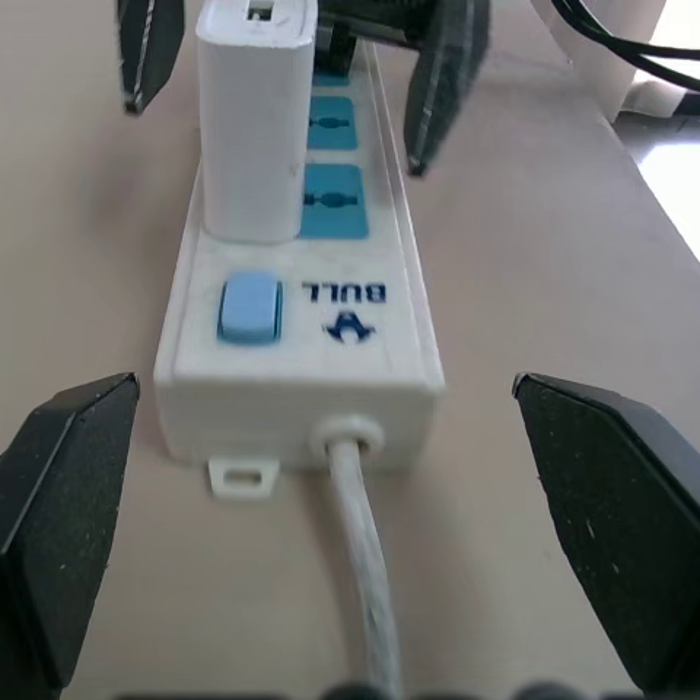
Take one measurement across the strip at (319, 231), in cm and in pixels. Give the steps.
True span ~ 5.9 cm
Endpoints: (178, 260), (408, 214)
Span in pixels = sqrt((408 - 178)**2 + (260 - 214)**2) = 235 px
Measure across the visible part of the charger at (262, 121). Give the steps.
True span ~ 2.3 cm
Endpoints: (200, 121), (309, 121)
Span in pixels = 309 - 200 = 109 px
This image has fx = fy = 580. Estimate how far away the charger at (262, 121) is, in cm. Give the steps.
Depth = focal length * true span / span in pixels = 580 * 2.3 / 109 = 12.2 cm
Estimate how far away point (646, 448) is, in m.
0.069
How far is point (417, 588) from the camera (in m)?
0.118
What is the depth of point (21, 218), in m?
0.195
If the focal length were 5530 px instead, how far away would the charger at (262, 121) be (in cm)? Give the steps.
Depth = focal length * true span / span in pixels = 5530 * 2.3 / 109 = 116.7 cm
